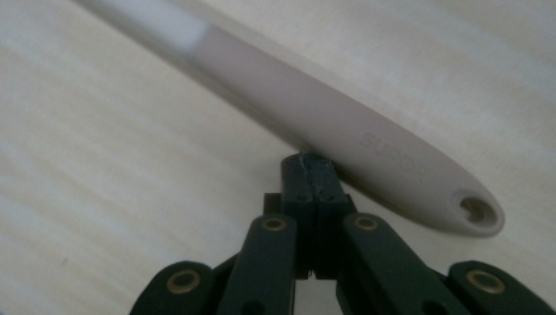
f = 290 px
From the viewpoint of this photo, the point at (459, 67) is 12 cm away.
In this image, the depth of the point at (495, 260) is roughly 12 cm.
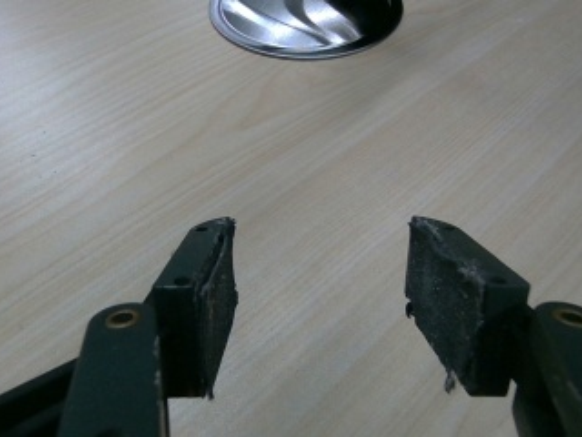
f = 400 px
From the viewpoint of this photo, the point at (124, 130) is 22 cm away.
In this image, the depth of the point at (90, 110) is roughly 23 cm.
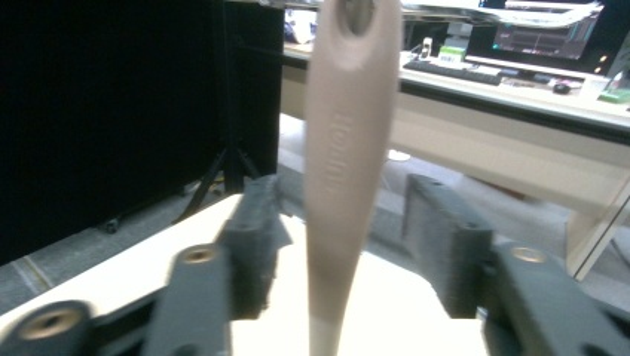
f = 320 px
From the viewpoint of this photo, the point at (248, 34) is 128 cm away.
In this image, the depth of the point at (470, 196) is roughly 194 cm.
